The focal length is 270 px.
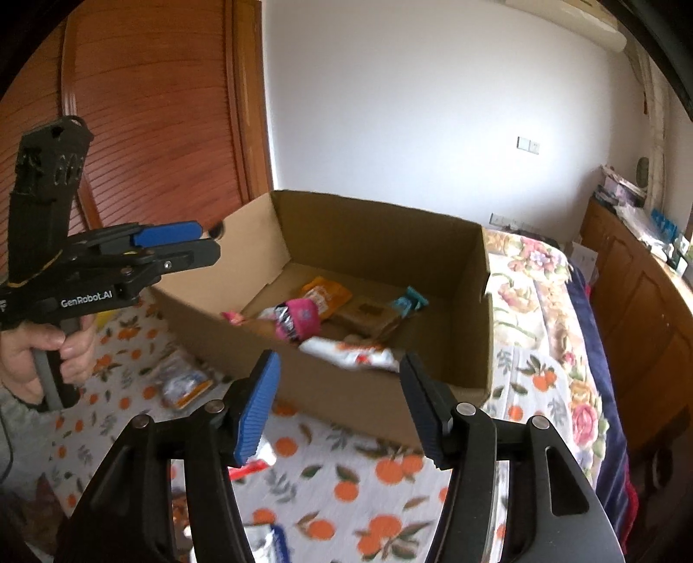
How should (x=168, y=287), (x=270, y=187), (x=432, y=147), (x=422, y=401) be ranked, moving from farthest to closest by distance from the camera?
(x=270, y=187) > (x=432, y=147) > (x=168, y=287) > (x=422, y=401)

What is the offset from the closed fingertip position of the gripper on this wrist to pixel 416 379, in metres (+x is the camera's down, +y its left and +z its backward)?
(-0.001, -0.028, 0.034)

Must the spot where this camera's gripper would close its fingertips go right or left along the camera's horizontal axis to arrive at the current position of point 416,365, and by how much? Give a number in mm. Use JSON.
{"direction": "right", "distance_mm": 30}

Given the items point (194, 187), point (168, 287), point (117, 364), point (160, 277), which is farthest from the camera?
point (194, 187)

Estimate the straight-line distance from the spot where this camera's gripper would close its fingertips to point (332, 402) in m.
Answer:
0.080

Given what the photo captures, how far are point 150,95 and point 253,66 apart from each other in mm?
1340

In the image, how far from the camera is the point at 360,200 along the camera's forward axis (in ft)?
1.087

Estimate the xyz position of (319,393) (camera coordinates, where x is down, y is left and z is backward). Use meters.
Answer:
(0.079, 0.015, -0.186)

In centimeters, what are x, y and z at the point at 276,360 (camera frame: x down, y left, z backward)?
(3.2, 2.8, -11.3)

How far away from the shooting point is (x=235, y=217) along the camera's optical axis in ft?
1.057

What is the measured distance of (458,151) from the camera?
1.499 m

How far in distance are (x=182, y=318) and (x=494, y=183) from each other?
6.349 feet

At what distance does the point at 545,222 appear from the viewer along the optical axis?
1.486 meters

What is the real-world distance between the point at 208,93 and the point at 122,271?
40.59 inches

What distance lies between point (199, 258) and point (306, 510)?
8.50 inches

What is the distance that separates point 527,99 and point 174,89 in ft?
6.249

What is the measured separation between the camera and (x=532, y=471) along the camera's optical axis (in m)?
0.045

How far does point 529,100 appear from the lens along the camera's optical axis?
1.055 metres

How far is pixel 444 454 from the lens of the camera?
0.206ft

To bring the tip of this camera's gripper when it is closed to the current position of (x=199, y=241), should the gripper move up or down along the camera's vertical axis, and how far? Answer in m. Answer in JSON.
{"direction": "up", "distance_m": 0.066}

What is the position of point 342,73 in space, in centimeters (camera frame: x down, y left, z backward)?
(-148.7, -2.3, -142.3)

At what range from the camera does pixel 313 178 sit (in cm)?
204.2

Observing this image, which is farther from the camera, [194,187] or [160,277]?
[194,187]

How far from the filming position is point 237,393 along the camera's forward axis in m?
0.085

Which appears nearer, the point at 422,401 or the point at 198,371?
the point at 422,401

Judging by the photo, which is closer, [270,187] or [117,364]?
[117,364]

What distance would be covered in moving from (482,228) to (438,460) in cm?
27.9
